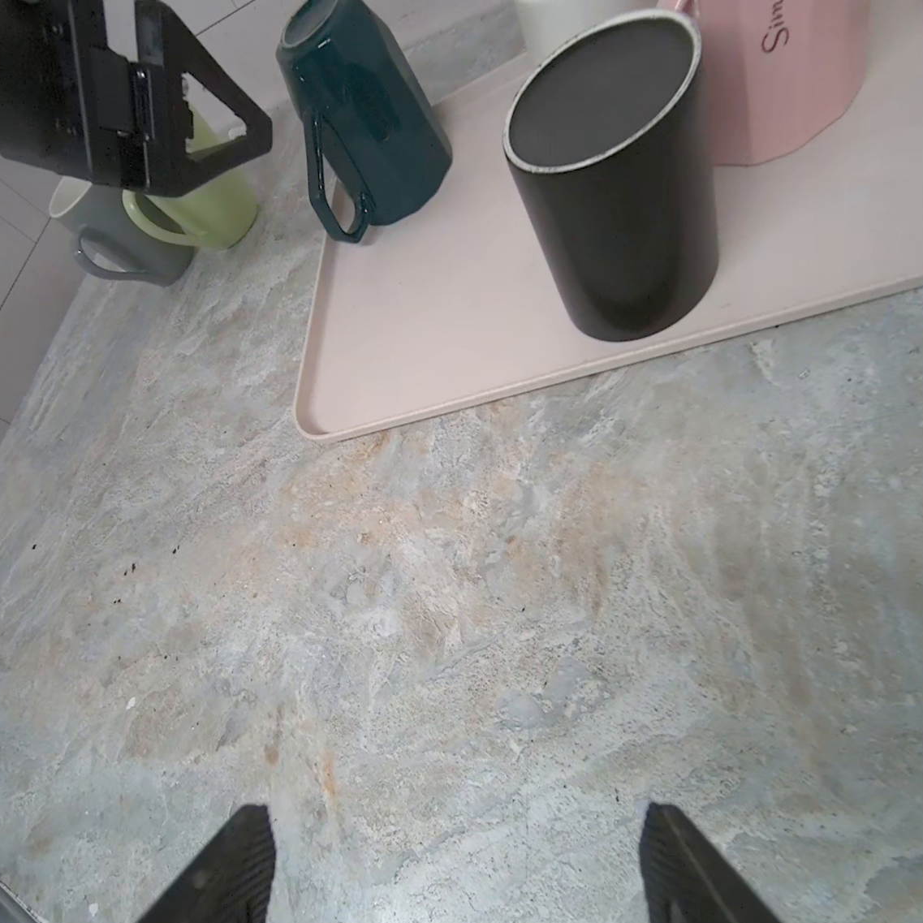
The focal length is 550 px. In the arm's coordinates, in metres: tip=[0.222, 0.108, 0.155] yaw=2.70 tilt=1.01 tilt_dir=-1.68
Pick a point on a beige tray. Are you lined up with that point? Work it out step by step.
Beige tray: at (440, 329)
Going straight down, the gripper lands at: (632, 819)
Error right in the picture: about -0.087 m
Error up in the picture: about 0.268 m
Picture right, in the arm's axes = (cos(yaw), sin(yaw)) = (cos(2.70), sin(2.70)) = (-0.904, 0.427)
Picture up, in the arm's axes = (-sin(yaw), cos(yaw)) = (-0.427, -0.904)
Move = error right * picture right + error up * picture up = -0.087 * (-0.904, 0.427) + 0.268 * (-0.427, -0.904) = (-0.036, -0.279) m
New position = tip + move = (0.222, 0.108) + (-0.036, -0.279) = (0.186, -0.171) m
Distance to move = sqrt((-0.036)^2 + (-0.279)^2) = 0.281 m
Lined up (within 0.02 m)? 0.281 >= 0.02, so no
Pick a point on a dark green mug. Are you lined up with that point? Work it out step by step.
Dark green mug: at (369, 119)
Going straight down, the gripper lands at: (632, 819)
Error right in the picture: about -0.106 m
Error up in the picture: about 0.390 m
Picture right, in the arm's axes = (cos(yaw), sin(yaw)) = (cos(2.70), sin(2.70)) = (-0.904, 0.427)
Picture up, in the arm's axes = (-sin(yaw), cos(yaw)) = (-0.427, -0.904)
Move = error right * picture right + error up * picture up = -0.106 * (-0.904, 0.427) + 0.390 * (-0.427, -0.904) = (-0.071, -0.398) m
New position = tip + move = (0.222, 0.108) + (-0.071, -0.398) = (0.151, -0.290) m
Distance to move = sqrt((-0.071)^2 + (-0.398)^2) = 0.404 m
Lined up (within 0.02 m)? 0.404 >= 0.02, so no
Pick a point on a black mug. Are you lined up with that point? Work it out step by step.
Black mug: at (607, 123)
Going straight down, the gripper lands at: (632, 819)
Error right in the picture: about 0.042 m (measured in the arm's xy plane; from this camera angle, the point appears left of the landing spot)
Error up in the picture: about 0.227 m
Picture right, in the arm's axes = (cos(yaw), sin(yaw)) = (cos(2.70), sin(2.70)) = (-0.904, 0.427)
Picture up, in the arm's axes = (-sin(yaw), cos(yaw)) = (-0.427, -0.904)
Move = error right * picture right + error up * picture up = 0.042 * (-0.904, 0.427) + 0.227 * (-0.427, -0.904) = (-0.135, -0.187) m
New position = tip + move = (0.222, 0.108) + (-0.135, -0.187) = (0.087, -0.079) m
Distance to move = sqrt((-0.135)^2 + (-0.187)^2) = 0.231 m
Lined up (within 0.02 m)? 0.231 >= 0.02, so no
